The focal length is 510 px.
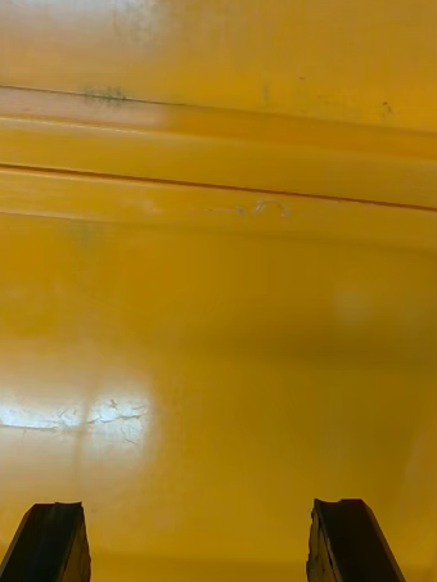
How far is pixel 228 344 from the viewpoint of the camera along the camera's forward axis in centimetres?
25.8

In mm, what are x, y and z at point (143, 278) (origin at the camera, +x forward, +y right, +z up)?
(242, -36, 6)

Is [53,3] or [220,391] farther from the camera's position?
[220,391]

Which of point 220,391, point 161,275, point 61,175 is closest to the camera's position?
point 61,175

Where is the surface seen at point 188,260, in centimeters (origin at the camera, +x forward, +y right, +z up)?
(23.9, -1.4, 1.5)

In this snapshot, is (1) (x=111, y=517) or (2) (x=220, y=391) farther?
(1) (x=111, y=517)

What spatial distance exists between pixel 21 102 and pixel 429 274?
0.200 meters

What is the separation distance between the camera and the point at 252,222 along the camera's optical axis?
167mm

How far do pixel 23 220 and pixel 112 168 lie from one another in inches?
3.49

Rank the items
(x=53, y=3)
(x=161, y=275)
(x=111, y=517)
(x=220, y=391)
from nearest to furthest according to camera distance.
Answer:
1. (x=53, y=3)
2. (x=161, y=275)
3. (x=220, y=391)
4. (x=111, y=517)

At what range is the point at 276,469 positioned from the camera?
293mm

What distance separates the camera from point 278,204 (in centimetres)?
16.5

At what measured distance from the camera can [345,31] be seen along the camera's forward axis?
20.4 cm

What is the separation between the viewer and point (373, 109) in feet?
0.710

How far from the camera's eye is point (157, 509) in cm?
30.2

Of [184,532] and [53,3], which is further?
[184,532]

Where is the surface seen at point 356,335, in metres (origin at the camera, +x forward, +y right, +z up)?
(0.260, 0.070, -0.023)

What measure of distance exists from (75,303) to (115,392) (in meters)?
0.054

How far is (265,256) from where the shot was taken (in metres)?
0.240

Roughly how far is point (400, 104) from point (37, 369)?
0.214 m

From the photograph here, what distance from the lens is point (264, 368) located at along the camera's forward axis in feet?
0.870

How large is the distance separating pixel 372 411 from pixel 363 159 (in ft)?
0.540

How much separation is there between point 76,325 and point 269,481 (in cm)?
14.4
